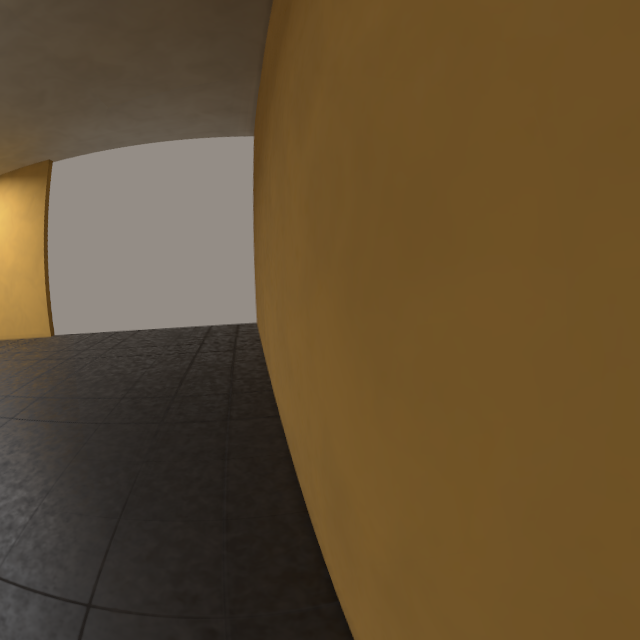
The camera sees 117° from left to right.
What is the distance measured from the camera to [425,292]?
0.24 metres

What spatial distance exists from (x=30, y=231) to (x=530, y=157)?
618.3cm

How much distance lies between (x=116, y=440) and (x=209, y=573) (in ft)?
3.33

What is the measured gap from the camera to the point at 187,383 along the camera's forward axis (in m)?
2.22

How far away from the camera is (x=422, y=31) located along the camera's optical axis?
17.6cm

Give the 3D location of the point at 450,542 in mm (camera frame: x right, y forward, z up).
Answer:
(108, 198, -184)

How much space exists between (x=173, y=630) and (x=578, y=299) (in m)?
0.97

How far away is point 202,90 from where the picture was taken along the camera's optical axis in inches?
110.72

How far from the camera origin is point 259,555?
29.61 inches

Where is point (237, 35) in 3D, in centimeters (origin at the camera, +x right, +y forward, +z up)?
(-74.1, 192.8, 255.6)

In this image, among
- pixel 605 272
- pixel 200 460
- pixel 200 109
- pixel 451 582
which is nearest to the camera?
pixel 605 272

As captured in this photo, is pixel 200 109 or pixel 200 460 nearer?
pixel 200 460

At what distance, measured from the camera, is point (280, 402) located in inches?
64.10

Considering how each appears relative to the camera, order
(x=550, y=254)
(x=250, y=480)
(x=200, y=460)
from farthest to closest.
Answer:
(x=200, y=460)
(x=250, y=480)
(x=550, y=254)

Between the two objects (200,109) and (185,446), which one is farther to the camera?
(200,109)

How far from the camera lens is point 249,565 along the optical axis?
70.8 cm

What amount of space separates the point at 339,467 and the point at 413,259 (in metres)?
0.42

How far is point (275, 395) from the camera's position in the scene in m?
1.95

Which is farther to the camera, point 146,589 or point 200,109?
point 200,109

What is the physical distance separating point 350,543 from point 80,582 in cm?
83.7

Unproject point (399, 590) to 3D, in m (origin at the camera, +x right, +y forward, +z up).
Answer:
(0.099, 0.278, -0.335)

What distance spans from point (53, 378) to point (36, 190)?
3.83m

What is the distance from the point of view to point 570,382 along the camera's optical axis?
4.46 inches
